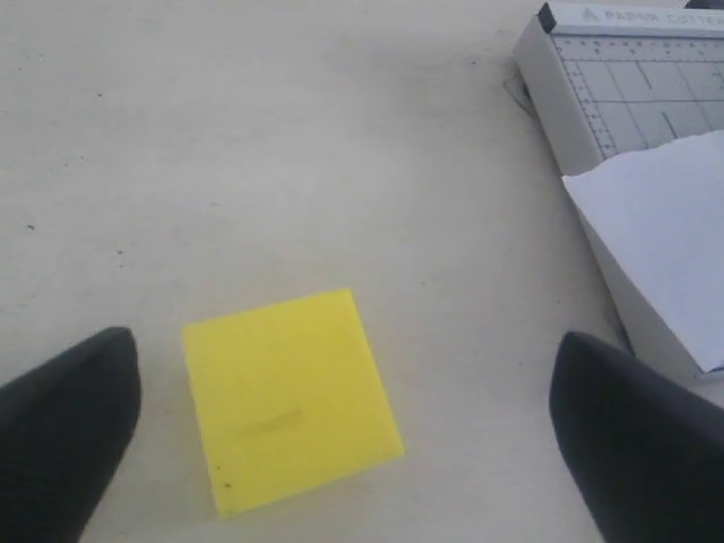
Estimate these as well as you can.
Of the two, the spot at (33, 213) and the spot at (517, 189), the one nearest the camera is the spot at (33, 213).
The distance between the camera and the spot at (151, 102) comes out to 29.7 centimeters.
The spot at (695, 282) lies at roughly 26.1 centimeters from the camera.
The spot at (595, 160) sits 29.0 centimeters from the camera.
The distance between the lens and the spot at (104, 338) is 10.8 centimeters.
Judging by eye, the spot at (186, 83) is 30.7 centimeters from the camera.
